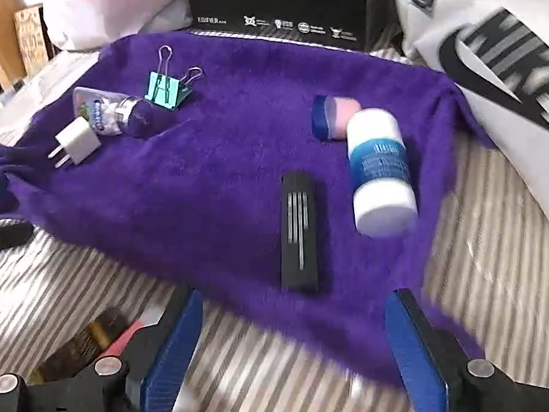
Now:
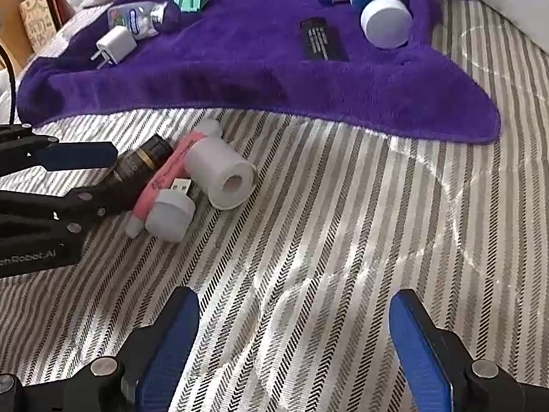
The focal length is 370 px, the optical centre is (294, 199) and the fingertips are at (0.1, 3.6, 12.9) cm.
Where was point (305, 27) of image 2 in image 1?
[286, 186]
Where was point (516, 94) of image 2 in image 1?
[515, 317]
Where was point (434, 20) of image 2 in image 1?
[446, 186]
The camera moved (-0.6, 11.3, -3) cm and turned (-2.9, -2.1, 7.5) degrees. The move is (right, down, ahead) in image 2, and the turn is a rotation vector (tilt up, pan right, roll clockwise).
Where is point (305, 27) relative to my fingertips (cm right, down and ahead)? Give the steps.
Same point in image 1: (286, 186)
Lens distortion: too large to triangulate
Depth by eye: about 26.0 cm
Right of the camera: about 0.8 cm
Down from the camera: about -13.1 cm
Offset = (right, down, depth) - fingertips = (0.8, -13.1, 26.0) - (0.1, 3.6, 12.9) = (0.7, -16.7, 13.1) cm
Between the fingers? no
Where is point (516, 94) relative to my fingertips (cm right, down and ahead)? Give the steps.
Same point in image 1: (515, 317)
Lens distortion: too large to triangulate
Depth by eye: about 20.8 cm
Right of the camera: about 14.9 cm
Down from the camera: about -7.0 cm
Offset = (right, down, depth) - fingertips = (14.9, -7.0, 20.8) - (0.1, 3.6, 12.9) = (14.8, -10.6, 7.9) cm
Between the fingers? no
